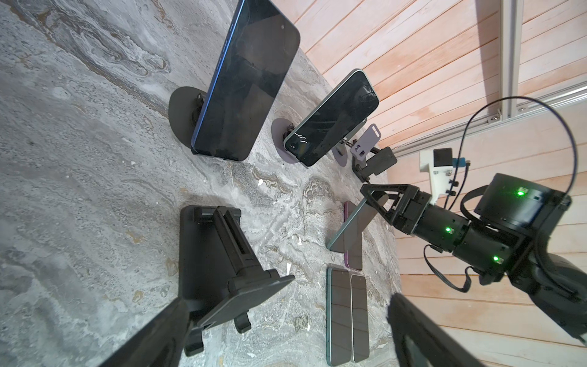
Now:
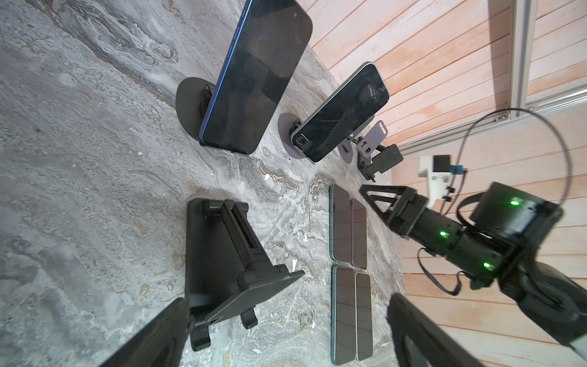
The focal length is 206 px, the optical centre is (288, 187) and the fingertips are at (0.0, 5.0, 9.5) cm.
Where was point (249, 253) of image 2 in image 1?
[240, 259]
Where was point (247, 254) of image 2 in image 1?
[238, 259]
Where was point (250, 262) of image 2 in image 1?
[241, 268]
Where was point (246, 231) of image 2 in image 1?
[238, 237]
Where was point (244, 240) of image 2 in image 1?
[235, 246]
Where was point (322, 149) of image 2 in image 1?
[317, 152]
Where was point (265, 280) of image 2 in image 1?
[254, 285]
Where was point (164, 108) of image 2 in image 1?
[156, 118]
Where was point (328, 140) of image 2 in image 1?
[324, 143]
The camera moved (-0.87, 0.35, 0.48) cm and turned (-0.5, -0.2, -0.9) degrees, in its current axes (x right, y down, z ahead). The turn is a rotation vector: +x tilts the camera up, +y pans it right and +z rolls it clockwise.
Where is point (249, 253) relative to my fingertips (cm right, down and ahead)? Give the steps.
Match in image 1: (240, 259)
Lens distortion: small
Without the rotation = (240, 259) rotated by (0.5, 0.2, 0.9) degrees = (240, 256)
Parallax in x = 240 - 249 = -9 px, too small to triangulate
Depth ≈ 17.5 cm
Right of the camera ≈ -3.3 cm
Down from the camera ≈ 5.2 cm
Offset = (right, down, depth) - fingertips = (-3.3, 5.2, 17.5) - (0.0, 5.0, 9.5) = (-3.3, 0.2, 8.0) cm
Would the fingertips close on that exact spot? no
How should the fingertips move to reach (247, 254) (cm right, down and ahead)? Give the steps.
Match in image 1: (238, 259)
Lens distortion: small
Without the rotation = (238, 259) rotated by (0.5, 0.2, 0.9) degrees = (238, 256)
Parallax in x = 238 - 247 = -9 px, too small to triangulate
Depth ≈ 17.5 cm
Right of the camera ≈ -3.5 cm
Down from the camera ≈ 5.3 cm
Offset = (right, down, depth) - fingertips = (-3.5, 5.3, 17.5) - (0.0, 5.0, 9.5) = (-3.5, 0.3, 8.0) cm
Would the fingertips close on that exact spot? no
